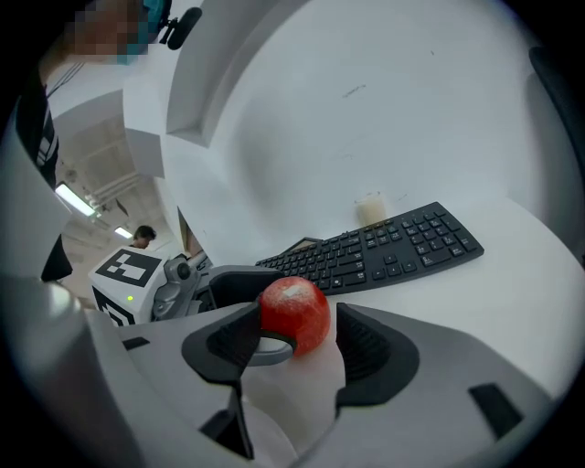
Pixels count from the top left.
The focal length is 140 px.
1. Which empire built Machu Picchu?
The Inca Empire built Machu Picchu.
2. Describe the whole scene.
A gripper with black fingertips is around a round red object above a white surface, with a black keyboard just behind it. To the left is another device carrying a white cube with black-and-white markers. Farther back, a person's dark-haired head is visible in a room with bright ceiling lights.
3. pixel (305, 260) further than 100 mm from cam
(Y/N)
Y
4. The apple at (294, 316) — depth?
It's roughly 120 mm from the lens.
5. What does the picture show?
A wide-angle view of a gripper with black fingertips at a round red object, in front of a black keyboard on a white surface.
